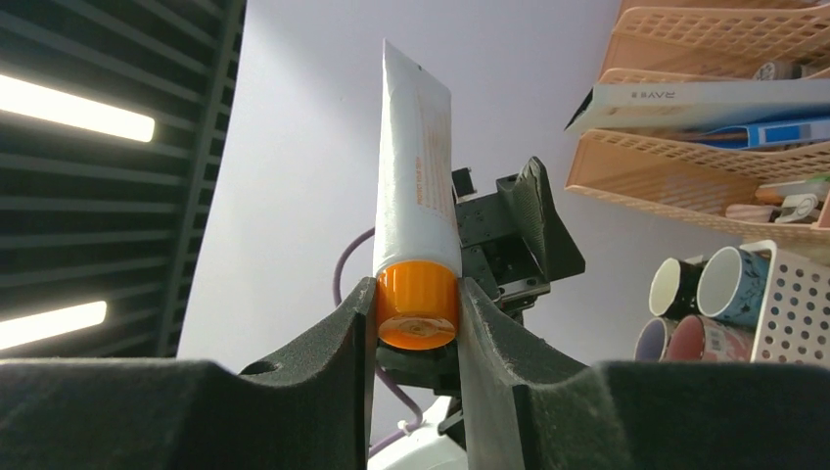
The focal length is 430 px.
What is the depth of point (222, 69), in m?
3.129
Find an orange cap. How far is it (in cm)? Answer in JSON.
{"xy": [416, 283], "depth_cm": 13.6}
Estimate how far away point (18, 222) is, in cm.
228.1
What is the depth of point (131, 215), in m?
2.876
